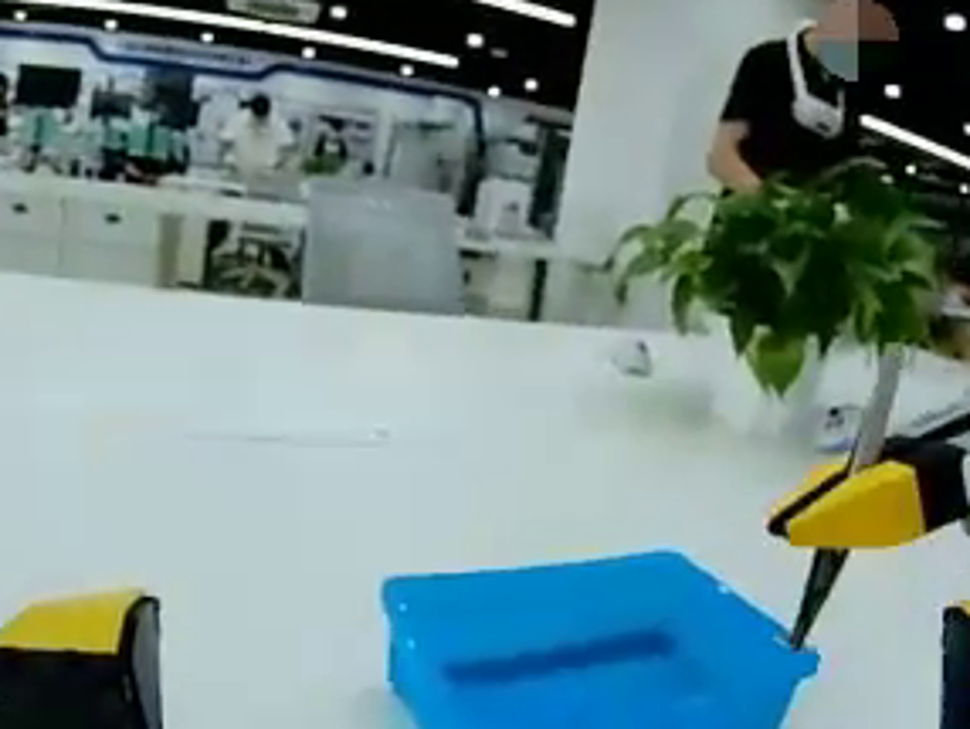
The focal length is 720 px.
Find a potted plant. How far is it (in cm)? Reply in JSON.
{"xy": [812, 262], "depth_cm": 73.0}
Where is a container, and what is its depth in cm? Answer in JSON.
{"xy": [568, 690], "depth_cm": 30.2}
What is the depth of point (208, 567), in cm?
34.4
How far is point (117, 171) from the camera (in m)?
4.62
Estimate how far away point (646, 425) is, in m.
0.78
